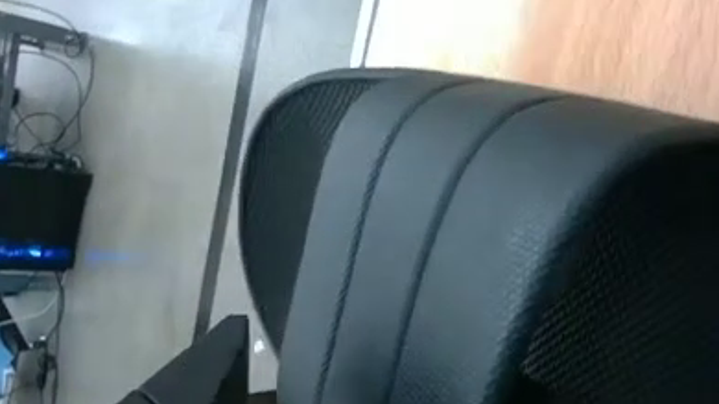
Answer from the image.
In the real scene, the spot at (491, 17) and the spot at (257, 34) are separated by 58.5 inches, point to point.
The camera's distance to the spot at (257, 34) is greater than its distance to the spot at (504, 17) by 55.3 inches.
The estimated distance from the spot at (482, 34) to the spot at (504, 17) is 0.3 inches.
The depth of the spot at (26, 218) is 83.4 inches.
The depth of the spot at (314, 15) is 57.3 inches.
Measured from the camera, the closer of the spot at (683, 15) and the spot at (482, 34) is the spot at (683, 15).
Seen from the camera, the spot at (491, 17) lies at a depth of 7.0 inches.
